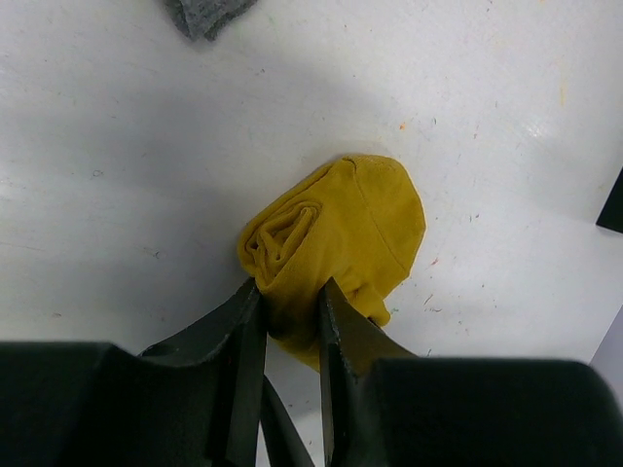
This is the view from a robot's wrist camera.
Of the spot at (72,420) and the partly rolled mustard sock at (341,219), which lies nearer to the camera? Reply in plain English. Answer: Looks like the spot at (72,420).
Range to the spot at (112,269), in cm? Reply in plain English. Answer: Looks like 12.6 centimeters.
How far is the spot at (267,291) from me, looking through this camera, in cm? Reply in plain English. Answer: Roughly 13.2 centimeters.
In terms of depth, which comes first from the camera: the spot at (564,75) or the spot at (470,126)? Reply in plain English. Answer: The spot at (470,126) is in front.
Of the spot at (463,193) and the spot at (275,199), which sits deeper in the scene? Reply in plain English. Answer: The spot at (463,193), I'd say.
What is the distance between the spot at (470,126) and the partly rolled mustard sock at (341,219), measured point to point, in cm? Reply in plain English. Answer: I'd say 9.9 centimeters.
